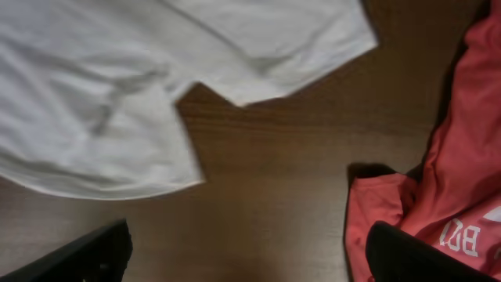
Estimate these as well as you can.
> Measure how far the white fabric near <103, 59> sits above or below the gripper's centerline in the wrist view. A rough figure will do. Don't use digits.
Twenty-nine millimetres up.
> How much distance separates the camera from the cloth near <444, 208>? A rough figure will do. Don't use digits.
Three hundred eighteen millimetres.
> The cloth near <444, 208> left of the gripper? Yes or no?
No.
> Lateral shift needed to align the end effector with the white fabric near <103, 59>? A rough figure will do. Don't use digits.
One hundred ninety-nine millimetres to the left.
